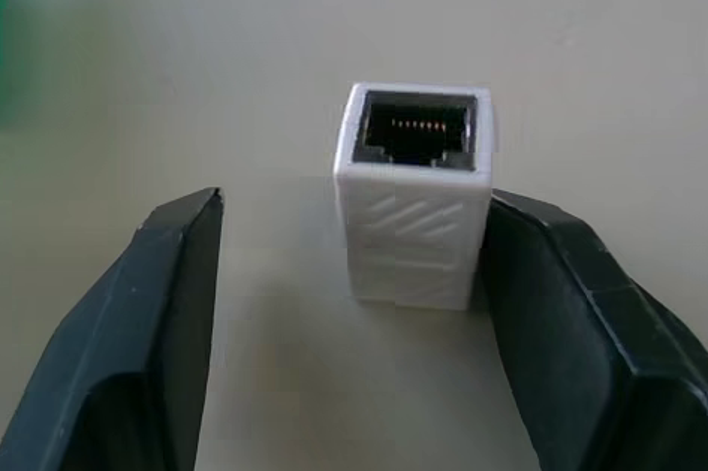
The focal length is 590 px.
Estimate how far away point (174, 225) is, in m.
0.080
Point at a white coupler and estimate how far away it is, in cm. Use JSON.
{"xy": [416, 195], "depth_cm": 8.0}
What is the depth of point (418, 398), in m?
0.089
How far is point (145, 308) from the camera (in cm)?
6.5
